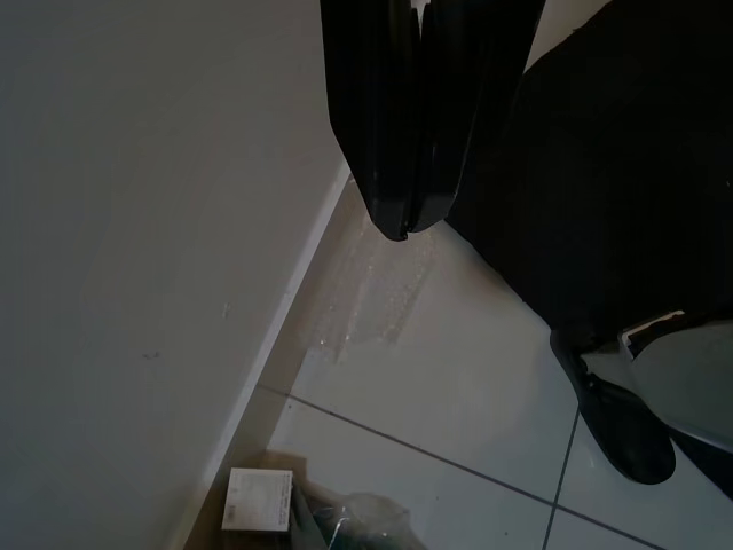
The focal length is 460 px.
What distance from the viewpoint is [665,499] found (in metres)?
0.514

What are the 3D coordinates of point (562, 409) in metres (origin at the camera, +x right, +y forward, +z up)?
(0.249, 0.570, -0.163)

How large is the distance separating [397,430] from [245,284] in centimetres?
28.4

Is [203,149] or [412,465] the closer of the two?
[203,149]

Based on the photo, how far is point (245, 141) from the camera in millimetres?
441

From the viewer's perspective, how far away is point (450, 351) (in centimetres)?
62.6

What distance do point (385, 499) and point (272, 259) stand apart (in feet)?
1.119

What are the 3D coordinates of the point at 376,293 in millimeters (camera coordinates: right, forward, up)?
(12, 672, -17)

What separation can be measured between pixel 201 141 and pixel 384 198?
0.358 metres

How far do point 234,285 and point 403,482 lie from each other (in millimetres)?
334

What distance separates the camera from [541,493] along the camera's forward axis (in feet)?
1.785

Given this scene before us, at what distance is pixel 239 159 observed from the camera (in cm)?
44.2

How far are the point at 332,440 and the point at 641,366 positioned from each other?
40.8cm

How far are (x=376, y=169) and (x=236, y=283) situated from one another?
442 millimetres

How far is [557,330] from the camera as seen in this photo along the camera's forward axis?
58.7 centimetres

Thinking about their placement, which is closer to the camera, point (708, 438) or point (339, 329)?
point (708, 438)

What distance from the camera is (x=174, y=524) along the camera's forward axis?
0.509 m

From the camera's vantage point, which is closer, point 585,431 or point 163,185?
point 163,185

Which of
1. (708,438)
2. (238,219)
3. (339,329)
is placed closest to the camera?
(708,438)

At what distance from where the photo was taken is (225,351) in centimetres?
51.0

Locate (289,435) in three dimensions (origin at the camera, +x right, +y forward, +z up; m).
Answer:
(-0.113, 0.636, -0.219)

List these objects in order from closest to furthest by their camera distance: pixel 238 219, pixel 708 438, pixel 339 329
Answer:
pixel 708 438 < pixel 238 219 < pixel 339 329

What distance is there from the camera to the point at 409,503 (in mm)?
571
